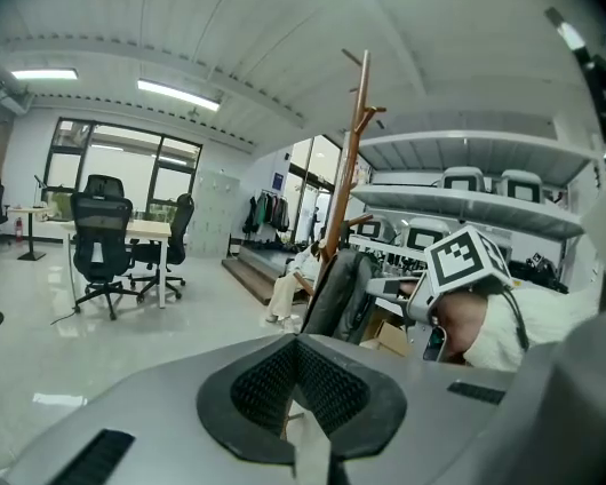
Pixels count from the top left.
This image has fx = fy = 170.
> Is it the case that the spot at pixel [388, 176] is closer to the camera than the spot at pixel [367, 339]?
no
> Is it the case that the spot at pixel [236, 283] is closer to the camera than the spot at pixel [183, 279]?
no
> Is it the case that the spot at pixel [153, 213] is closer to the camera than the spot at pixel [278, 157]?
yes
> So how far away from us is the spot at pixel [213, 143] in this picture? Use meters. Roughly is fine.
Looking through the camera, the spot at pixel [213, 143] is about 3.4 meters away.
